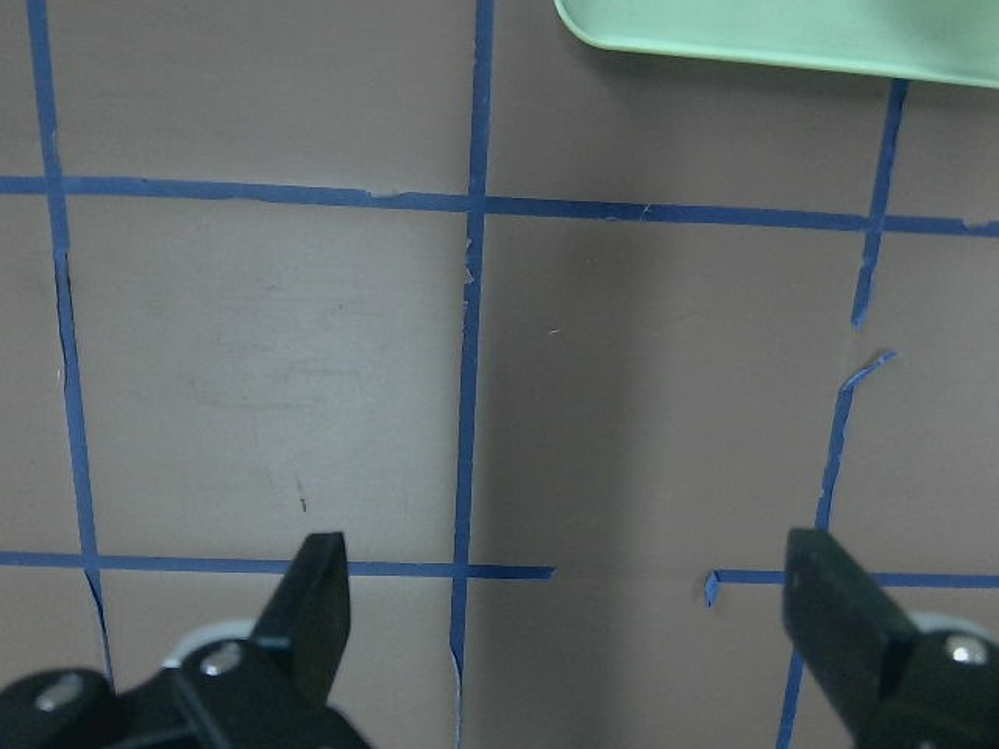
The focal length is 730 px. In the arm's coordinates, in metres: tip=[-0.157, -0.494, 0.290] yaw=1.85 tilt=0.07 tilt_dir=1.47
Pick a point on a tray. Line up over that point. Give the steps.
Tray: at (781, 39)
Going straight down, the gripper lands at: (512, 326)
Error right in the picture ~ 0.153 m
Error up in the picture ~ 0.159 m
Picture right, in the arm's axes = (cos(yaw), sin(yaw)) = (cos(1.85), sin(1.85)) = (-0.276, 0.961)
Picture up, in the arm's axes = (-sin(yaw), cos(yaw)) = (-0.961, -0.276)
Move = error right * picture right + error up * picture up = 0.153 * (-0.276, 0.961) + 0.159 * (-0.961, -0.276) = (-0.195, 0.103) m
Goal = tip + move = (-0.157, -0.494) + (-0.195, 0.103) = (-0.352, -0.391) m
Distance to move = sqrt((-0.195)**2 + 0.103**2) = 0.221 m
Lined up to begin with (within 0.02 m)? 0.221 >= 0.02, so no
